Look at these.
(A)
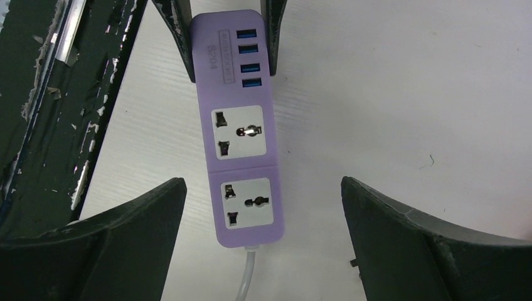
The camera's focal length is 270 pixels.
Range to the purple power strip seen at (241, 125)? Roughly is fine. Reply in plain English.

I'd estimate 179 mm.

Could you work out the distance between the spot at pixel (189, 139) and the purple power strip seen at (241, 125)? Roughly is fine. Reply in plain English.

About 95 mm apart.

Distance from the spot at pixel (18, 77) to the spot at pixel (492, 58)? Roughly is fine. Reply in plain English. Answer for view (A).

Somewhere around 455 mm.

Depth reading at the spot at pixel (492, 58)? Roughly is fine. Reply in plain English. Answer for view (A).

264 mm.

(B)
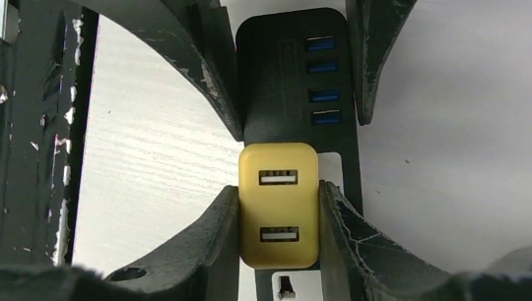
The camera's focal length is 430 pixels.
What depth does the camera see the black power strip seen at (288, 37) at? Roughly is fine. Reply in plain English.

Roughly 180 mm from the viewpoint.

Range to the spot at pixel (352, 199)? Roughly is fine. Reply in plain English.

179 mm from the camera.

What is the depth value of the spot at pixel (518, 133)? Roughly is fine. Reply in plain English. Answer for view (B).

It's roughly 192 mm from the lens.

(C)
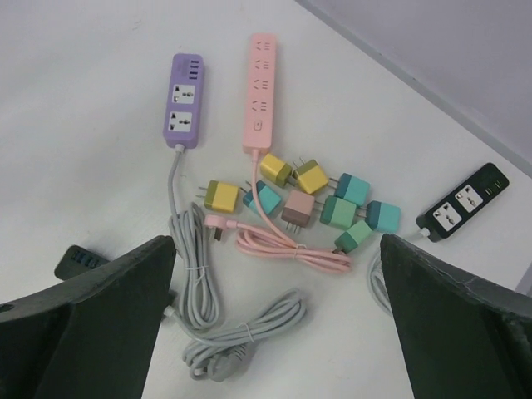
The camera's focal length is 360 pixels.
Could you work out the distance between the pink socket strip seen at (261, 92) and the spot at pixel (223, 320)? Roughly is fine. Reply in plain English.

About 351 mm apart.

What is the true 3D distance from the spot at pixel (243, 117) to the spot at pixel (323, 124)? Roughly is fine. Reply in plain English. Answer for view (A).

I'd say 106 mm.

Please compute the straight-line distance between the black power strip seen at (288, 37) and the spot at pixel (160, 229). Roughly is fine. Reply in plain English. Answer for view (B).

Best guess: 127 mm.

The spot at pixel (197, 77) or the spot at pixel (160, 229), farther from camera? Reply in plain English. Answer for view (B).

The spot at pixel (160, 229) is the more distant one.

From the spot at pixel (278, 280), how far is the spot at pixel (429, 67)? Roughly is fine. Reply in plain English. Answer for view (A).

They're about 250 mm apart.

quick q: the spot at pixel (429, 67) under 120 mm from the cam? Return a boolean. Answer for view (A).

False

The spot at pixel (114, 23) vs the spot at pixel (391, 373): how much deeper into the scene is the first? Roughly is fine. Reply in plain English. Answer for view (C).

159 mm behind.

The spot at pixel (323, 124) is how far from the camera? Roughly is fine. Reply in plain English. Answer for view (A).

Approximately 258 mm.

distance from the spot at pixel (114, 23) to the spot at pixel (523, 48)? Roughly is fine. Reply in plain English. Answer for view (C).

That's roughly 656 mm.

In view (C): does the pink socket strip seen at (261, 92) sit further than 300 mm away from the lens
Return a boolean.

True

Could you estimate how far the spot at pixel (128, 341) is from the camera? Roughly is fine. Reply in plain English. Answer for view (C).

Close to 106 mm.

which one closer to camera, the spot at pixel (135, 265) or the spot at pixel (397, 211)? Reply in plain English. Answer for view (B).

I'd say the spot at pixel (135, 265).

